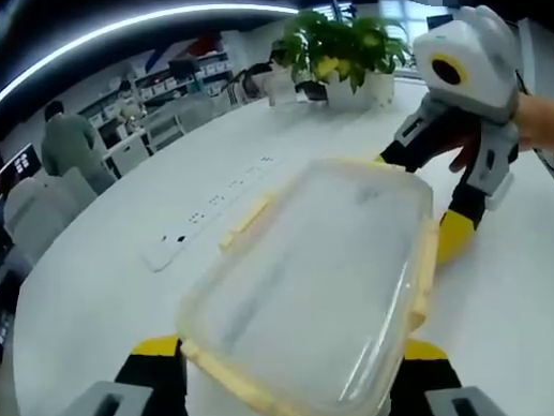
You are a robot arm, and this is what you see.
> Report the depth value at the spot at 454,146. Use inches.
approx. 6.2 inches
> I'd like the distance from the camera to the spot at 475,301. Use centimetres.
approx. 11.8 centimetres
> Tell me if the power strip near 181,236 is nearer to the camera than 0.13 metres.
no
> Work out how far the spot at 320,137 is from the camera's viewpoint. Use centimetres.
approx. 44.2 centimetres
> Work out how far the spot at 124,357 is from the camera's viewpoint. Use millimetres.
approx. 149 millimetres
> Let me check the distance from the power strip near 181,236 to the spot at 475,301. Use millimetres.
approx. 334 millimetres
